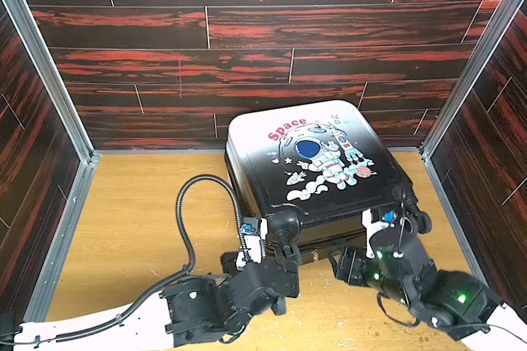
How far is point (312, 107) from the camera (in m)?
1.030
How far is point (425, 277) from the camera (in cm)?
51.7
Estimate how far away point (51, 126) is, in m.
1.077
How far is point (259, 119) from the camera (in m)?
0.977
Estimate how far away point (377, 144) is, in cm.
93.6
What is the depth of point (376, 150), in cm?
92.7
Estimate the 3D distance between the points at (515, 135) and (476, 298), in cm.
58.1
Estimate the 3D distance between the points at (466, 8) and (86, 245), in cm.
117.9
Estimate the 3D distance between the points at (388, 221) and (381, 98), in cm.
59.7
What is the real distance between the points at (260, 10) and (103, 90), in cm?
51.8
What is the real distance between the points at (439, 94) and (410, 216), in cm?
48.9
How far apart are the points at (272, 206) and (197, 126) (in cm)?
49.3
